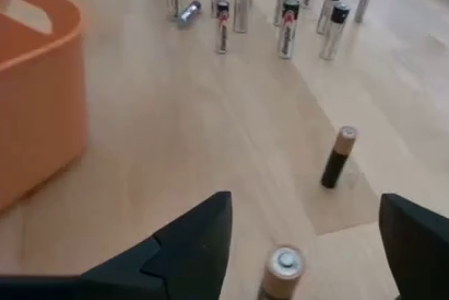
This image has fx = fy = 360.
Operator: would 2cm of forward travel leave the gripper short of the orange tray at (x=4, y=93)
Write 1 for yes and 0 for no.
Robot: 1
Operator: Is the arm lined up on the copper-and-black battery at (x=284, y=268), give or take 5cm? Write 1 for yes and 0 for no.
Robot: 1
Operator: Would the jaws have to travel up or down in the wrist-cam image to be aimed directly at the orange tray at (x=4, y=93)? Use a full sentence.
Robot: In image space, the end effector points at the orange tray at (x=4, y=93) after moving up.
Operator: Which direction and how far sideways to align the fingertips with the orange tray at (x=4, y=93)? Report lengths in centimetres. Use a full sentence.
Robot: Centering the tool tip on the orange tray at (x=4, y=93) calls for a sideways translation of 11.4cm left.
